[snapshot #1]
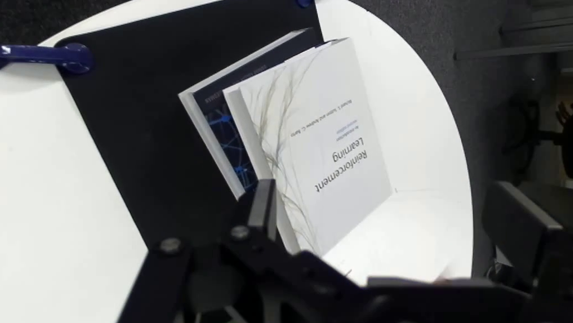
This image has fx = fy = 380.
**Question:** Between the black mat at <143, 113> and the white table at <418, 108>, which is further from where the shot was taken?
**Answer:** the white table

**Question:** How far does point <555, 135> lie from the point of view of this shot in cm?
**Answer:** 266.7 cm

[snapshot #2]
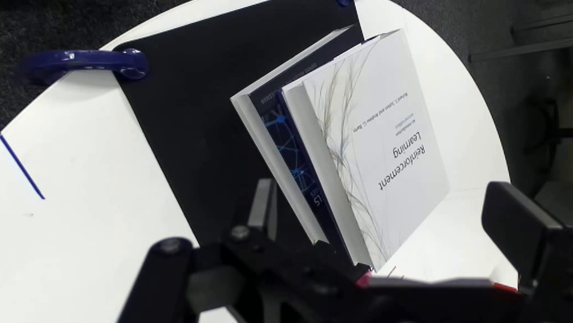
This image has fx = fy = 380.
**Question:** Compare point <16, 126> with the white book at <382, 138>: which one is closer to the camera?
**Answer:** point <16, 126>

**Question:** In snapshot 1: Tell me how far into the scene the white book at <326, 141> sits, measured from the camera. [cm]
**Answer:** 46.6 cm

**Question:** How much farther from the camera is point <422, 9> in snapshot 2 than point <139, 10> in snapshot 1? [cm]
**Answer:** 147.0 cm

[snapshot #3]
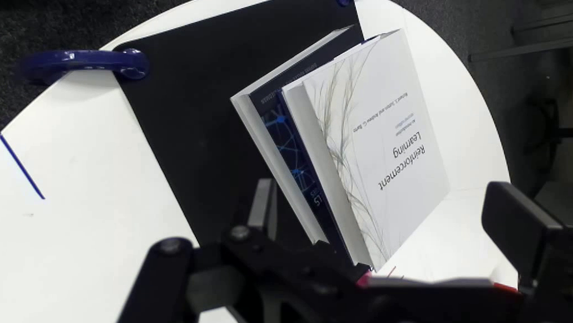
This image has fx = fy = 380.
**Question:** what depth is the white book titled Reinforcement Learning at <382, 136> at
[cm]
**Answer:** 43.6 cm

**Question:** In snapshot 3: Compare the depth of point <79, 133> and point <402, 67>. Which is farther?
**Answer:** point <402, 67>

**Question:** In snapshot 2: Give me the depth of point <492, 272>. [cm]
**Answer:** 89.3 cm

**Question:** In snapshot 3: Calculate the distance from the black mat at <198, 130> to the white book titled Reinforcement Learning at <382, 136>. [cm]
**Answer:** 21.0 cm

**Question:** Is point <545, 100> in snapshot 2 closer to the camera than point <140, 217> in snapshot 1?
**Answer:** no

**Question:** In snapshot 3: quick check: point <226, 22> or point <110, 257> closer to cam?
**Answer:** point <110, 257>

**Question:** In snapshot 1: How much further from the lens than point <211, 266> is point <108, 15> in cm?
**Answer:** 30.5 cm

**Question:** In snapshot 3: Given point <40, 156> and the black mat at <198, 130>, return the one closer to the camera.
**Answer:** point <40, 156>

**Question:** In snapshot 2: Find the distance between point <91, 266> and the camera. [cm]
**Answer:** 37.7 cm

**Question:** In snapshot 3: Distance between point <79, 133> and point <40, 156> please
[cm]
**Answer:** 3.6 cm

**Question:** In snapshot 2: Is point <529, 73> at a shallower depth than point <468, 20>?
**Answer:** no

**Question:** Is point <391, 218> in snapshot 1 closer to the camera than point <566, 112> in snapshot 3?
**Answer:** yes

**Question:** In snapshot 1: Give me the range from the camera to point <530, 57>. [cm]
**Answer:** 294.9 cm

